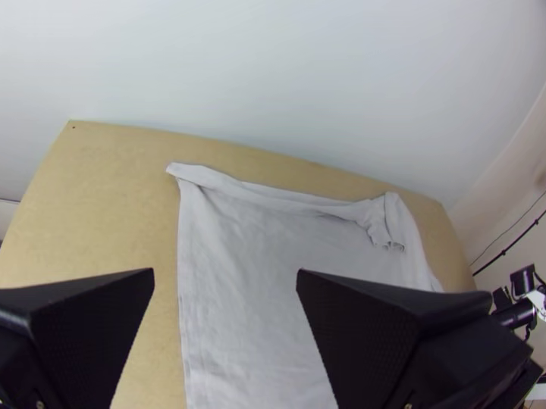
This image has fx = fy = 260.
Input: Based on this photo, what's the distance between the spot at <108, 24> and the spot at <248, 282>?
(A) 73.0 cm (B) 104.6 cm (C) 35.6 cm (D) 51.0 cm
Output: (D) 51.0 cm
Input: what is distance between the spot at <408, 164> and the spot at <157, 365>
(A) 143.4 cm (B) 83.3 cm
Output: (B) 83.3 cm
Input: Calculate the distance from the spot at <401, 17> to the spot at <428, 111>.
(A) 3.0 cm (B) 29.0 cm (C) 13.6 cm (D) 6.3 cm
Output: (B) 29.0 cm
